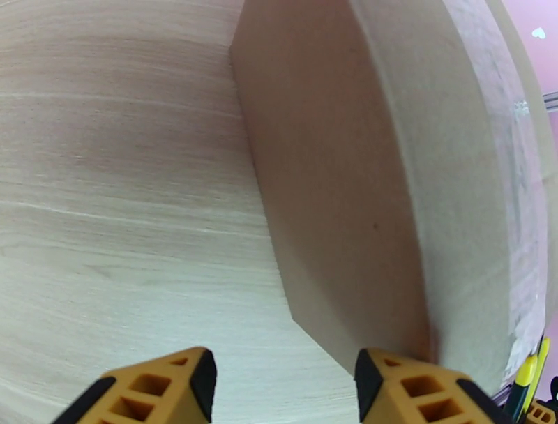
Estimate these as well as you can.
Is point (194, 273) more than 100 mm from where the picture was taken? Yes or no? Yes
Is point (306, 255) more than 280 mm from where the picture was taken? Yes or no? No
Is point (330, 135) more than 47 mm from where the picture was taken? Yes or no? Yes
